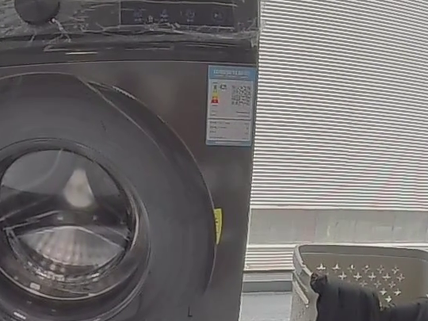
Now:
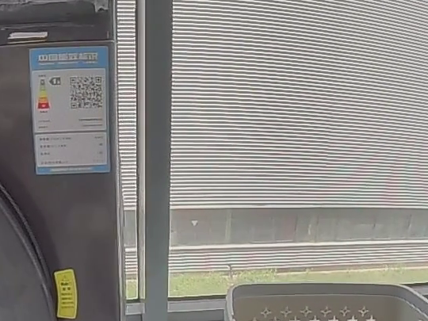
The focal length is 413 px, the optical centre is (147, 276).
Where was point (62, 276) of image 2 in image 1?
[217, 212]
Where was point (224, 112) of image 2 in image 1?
[276, 112]
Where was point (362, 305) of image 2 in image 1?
[394, 265]
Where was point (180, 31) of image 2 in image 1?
hidden
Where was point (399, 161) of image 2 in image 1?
[420, 157]
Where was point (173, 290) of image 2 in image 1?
hidden
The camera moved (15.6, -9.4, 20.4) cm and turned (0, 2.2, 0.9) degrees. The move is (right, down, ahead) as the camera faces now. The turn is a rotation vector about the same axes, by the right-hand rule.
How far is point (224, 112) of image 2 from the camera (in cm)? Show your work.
Match in image 1: (276, 112)
Lens distortion: too large to triangulate
Depth by eye: about 110.9 cm
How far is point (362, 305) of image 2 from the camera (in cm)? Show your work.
Match in image 1: (394, 265)
Lens distortion: too large to triangulate
Depth by eye: about 74.0 cm
